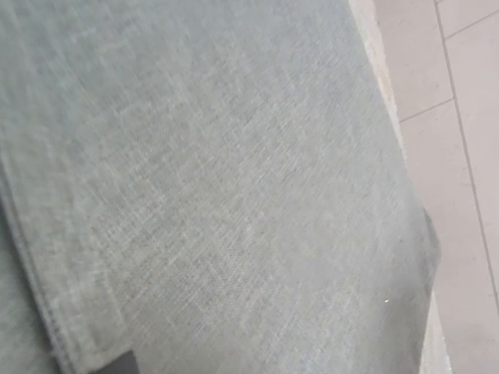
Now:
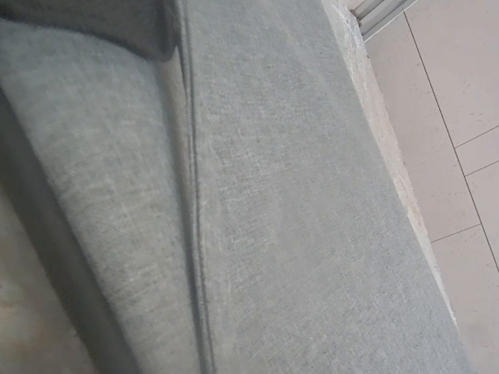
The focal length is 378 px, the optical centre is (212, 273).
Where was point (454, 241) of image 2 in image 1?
[424, 120]
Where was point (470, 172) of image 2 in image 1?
[451, 37]
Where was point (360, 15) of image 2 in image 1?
out of view
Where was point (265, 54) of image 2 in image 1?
out of view
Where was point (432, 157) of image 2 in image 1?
[411, 19]
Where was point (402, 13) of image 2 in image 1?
out of view
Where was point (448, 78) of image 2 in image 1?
out of view
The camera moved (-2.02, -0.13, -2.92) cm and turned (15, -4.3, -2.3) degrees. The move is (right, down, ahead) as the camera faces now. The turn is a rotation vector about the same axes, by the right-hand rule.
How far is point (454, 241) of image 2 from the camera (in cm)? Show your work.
Match in image 1: (424, 120)
Lens distortion: small, but non-square pixels can throw off triangulation
Depth by eye: about 48.4 cm
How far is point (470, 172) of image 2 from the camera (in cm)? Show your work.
Match in image 1: (451, 37)
Lens distortion: small, but non-square pixels can throw off triangulation
Depth by eye: about 47.4 cm
